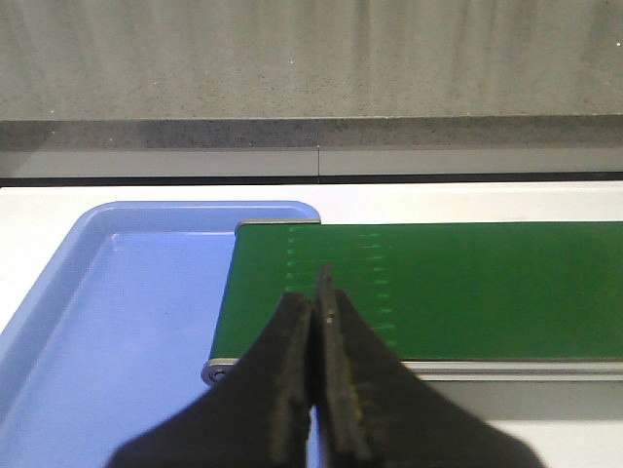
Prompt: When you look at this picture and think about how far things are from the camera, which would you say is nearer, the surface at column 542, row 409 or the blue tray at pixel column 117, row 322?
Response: the surface at column 542, row 409

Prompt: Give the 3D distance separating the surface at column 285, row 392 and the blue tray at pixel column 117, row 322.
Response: 41.3 cm

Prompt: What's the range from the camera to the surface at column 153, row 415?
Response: About 36.4 cm from the camera.

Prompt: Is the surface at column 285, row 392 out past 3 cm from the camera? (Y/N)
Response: Y

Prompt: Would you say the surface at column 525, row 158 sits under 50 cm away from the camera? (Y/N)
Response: N

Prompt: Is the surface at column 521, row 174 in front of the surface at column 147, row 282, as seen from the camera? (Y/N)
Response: N

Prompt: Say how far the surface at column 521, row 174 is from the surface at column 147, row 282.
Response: About 47.4 cm.

